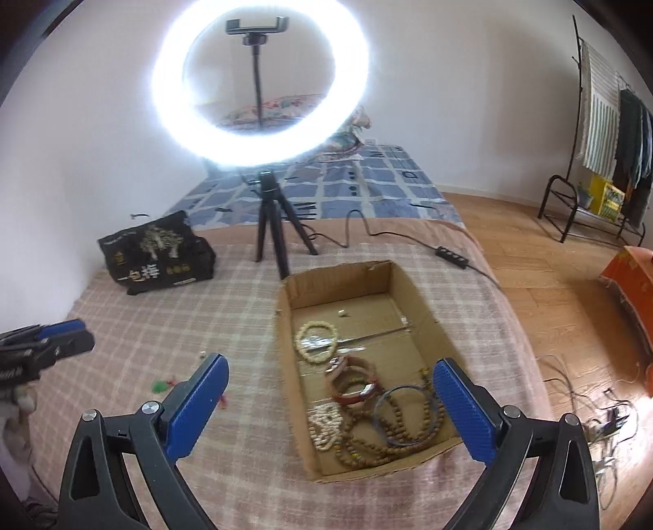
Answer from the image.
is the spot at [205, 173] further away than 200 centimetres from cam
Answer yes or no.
No.
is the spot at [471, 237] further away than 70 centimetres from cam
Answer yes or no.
No.
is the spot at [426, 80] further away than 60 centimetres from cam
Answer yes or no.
Yes.
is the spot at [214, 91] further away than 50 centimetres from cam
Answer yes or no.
Yes.
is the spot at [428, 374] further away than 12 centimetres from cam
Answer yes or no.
Yes.
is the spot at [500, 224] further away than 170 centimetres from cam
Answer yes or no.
No.
